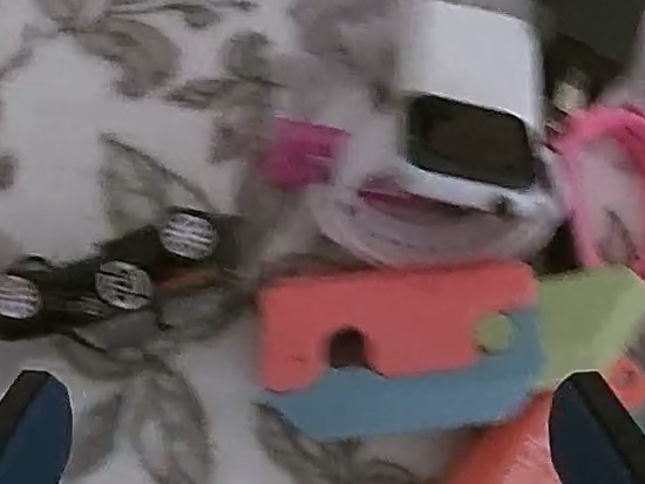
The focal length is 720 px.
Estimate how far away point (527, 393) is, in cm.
17.1
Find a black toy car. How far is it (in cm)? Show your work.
Position in the image: (135, 286)
Opposite edges: (96, 250), (128, 345)
Span in pixels = √((128 − 96)² + (345 − 250)²) = 100 px
Actual span ≈ 2.5 cm
Depth = focal length × actual span / span in pixels = 720 × 2.5 / 100 = 18.0 cm
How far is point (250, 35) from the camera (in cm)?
22.6
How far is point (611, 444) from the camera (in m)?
0.089
